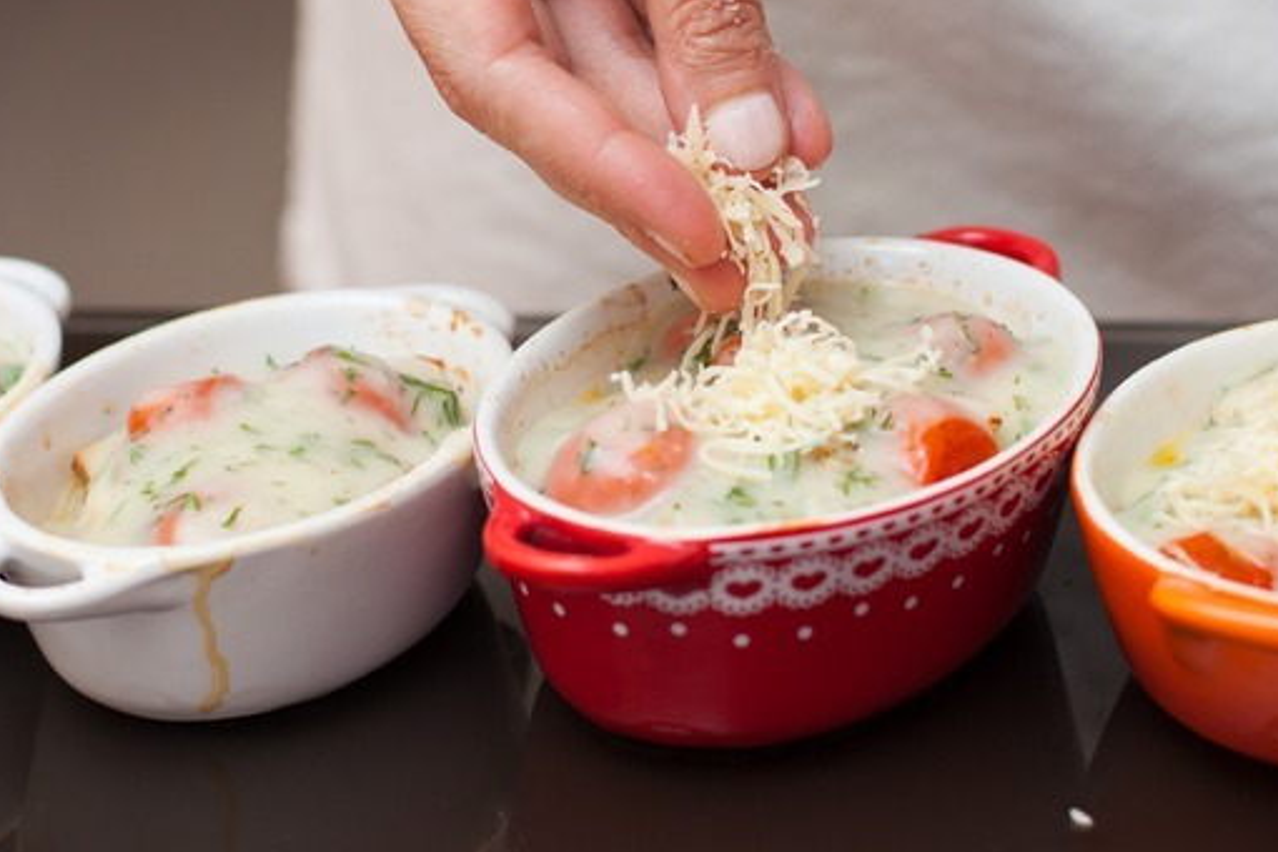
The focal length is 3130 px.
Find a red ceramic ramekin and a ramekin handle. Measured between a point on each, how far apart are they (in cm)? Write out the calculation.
Red ceramic ramekin: pixel (788, 577), depth ≈ 62.0 cm
Ramekin handle: pixel (1269, 622), depth ≈ 58.7 cm
Gap across the image ≈ 9.0 cm
Depth gap = 62.0 - 58.7 = 3.3 cm
Straight-line distance = √(gap across the image² + depth gap²) = √(9.0² + 3.3²) = 9.6 cm
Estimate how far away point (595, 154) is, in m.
0.679
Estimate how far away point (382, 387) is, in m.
0.719
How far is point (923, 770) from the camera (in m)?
0.652
